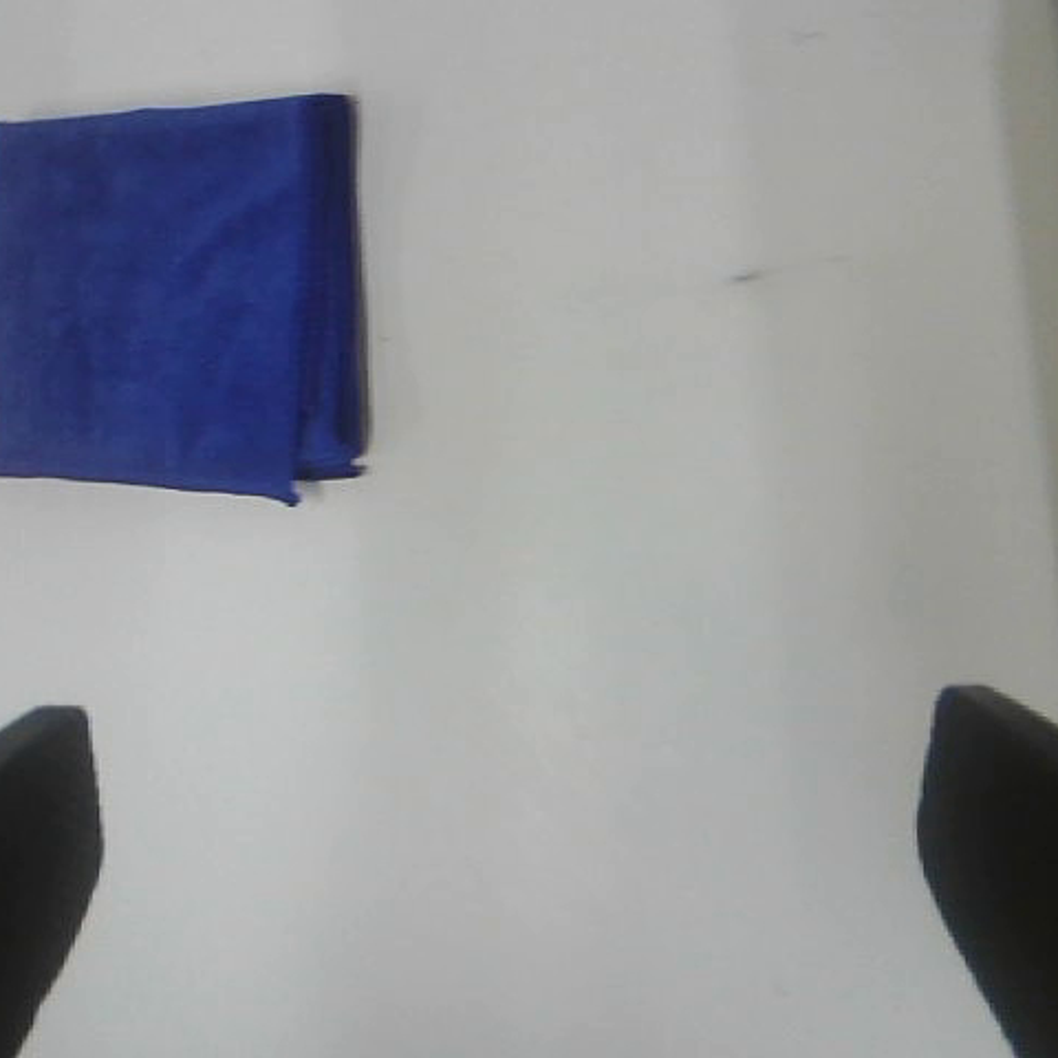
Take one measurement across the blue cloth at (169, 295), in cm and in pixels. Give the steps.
Physical size ≈ 15.3 cm
Endpoints: (169, 111), (169, 486)
Size in the image = 486 − 111 = 375 px
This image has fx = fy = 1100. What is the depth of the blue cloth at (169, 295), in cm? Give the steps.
Depth = focal length × physical size ÷ size in the image = 1100 × 15.3 ÷ 375 = 44.9 cm
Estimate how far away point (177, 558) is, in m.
0.46
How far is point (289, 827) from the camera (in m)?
0.44
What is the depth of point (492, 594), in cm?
41.8
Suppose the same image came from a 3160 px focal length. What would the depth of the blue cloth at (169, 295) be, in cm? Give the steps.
Depth = focal length × physical size ÷ size in the image = 3160 × 15.3 ÷ 375 = 128.9 cm
